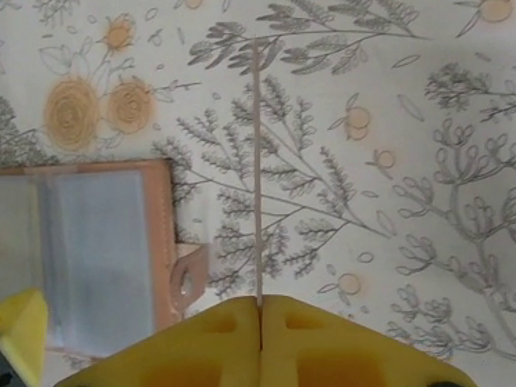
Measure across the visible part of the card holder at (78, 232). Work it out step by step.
True size: about 10.4 cm
Edges: (79, 164), (91, 356)
Size in the image = sqrt((91 - 79)^2 + (356 - 164)^2) = 192 px
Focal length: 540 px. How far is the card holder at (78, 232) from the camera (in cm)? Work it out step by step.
Distance from the camera = focal length * true size / size in the image = 540 * 10.4 / 192 = 29.2 cm
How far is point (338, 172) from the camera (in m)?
0.23
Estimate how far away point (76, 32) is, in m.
0.30
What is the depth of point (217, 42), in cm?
25.5
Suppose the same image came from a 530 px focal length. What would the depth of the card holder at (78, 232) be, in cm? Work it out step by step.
Distance from the camera = focal length * true size / size in the image = 530 * 10.4 / 192 = 28.7 cm
